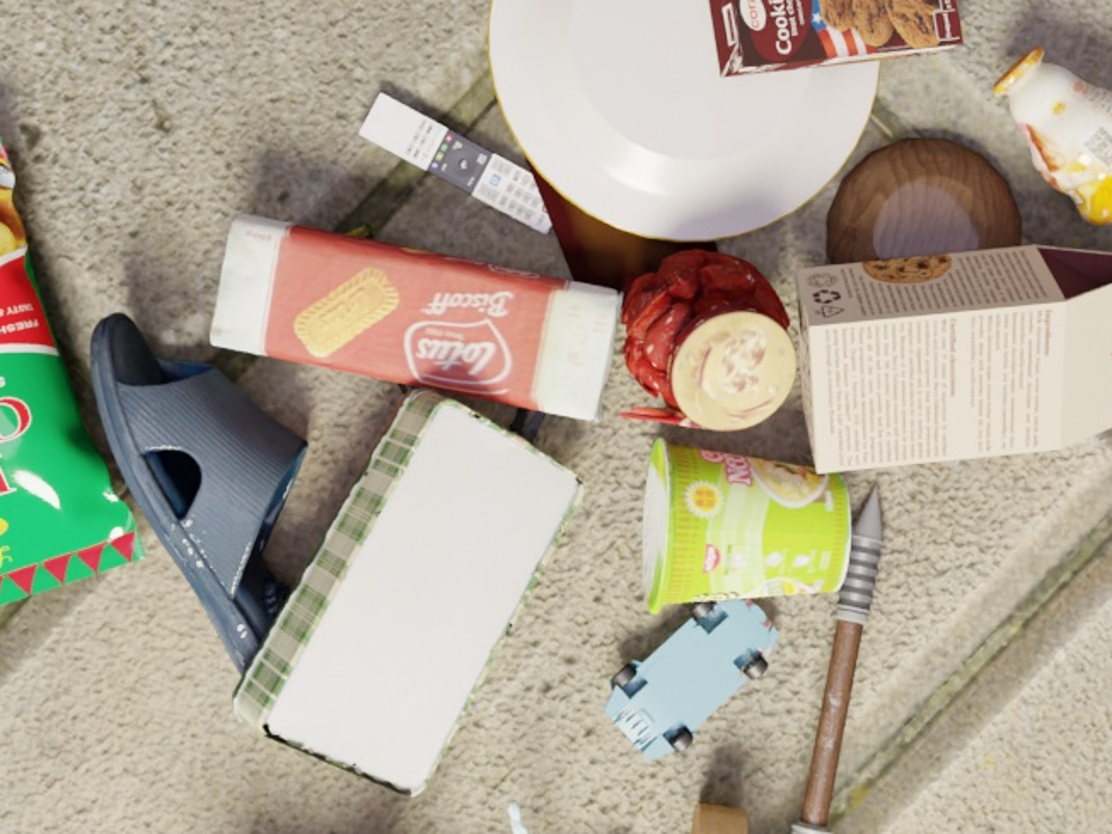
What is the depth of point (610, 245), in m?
0.90
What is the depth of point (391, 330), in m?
0.87
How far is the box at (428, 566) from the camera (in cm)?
86.6
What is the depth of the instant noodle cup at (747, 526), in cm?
89.4
